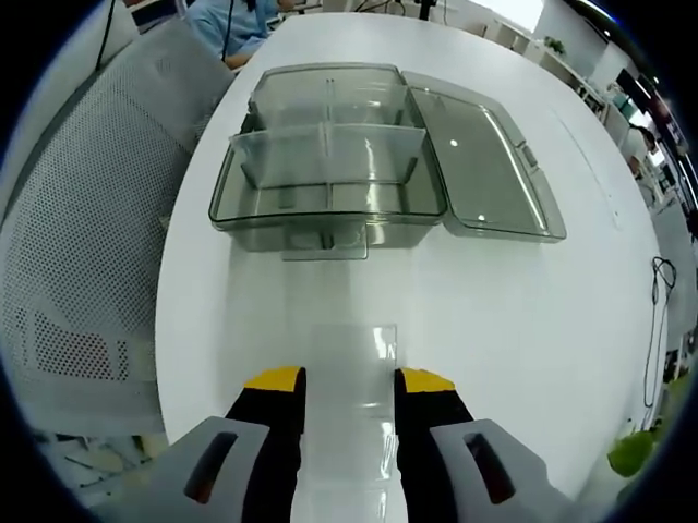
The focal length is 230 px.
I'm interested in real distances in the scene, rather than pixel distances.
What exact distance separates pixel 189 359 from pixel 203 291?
0.048 metres

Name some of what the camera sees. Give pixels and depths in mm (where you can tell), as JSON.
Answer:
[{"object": "box", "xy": [328, 185], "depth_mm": 154}, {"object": "clear divider", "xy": [356, 348]}]

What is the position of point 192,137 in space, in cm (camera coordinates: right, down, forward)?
(-18.7, -15.3, 19.5)

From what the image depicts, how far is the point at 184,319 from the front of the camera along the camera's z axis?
0.126 m

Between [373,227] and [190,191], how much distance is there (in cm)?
16.2

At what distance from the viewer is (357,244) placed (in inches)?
5.32

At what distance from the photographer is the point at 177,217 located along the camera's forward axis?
14.8 centimetres

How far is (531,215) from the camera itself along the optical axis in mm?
128

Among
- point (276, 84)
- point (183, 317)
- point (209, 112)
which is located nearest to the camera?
point (183, 317)

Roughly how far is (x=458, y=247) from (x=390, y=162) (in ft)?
0.238

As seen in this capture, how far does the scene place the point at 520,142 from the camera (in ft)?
0.475

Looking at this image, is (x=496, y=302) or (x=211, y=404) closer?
(x=211, y=404)

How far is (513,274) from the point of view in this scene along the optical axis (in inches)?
5.49

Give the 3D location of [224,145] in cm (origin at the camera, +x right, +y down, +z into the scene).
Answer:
(-11.7, -11.2, 17.0)

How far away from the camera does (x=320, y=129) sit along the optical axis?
0.349ft

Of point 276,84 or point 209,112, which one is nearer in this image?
point 276,84

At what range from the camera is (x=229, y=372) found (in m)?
0.118

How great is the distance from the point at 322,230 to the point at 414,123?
99mm
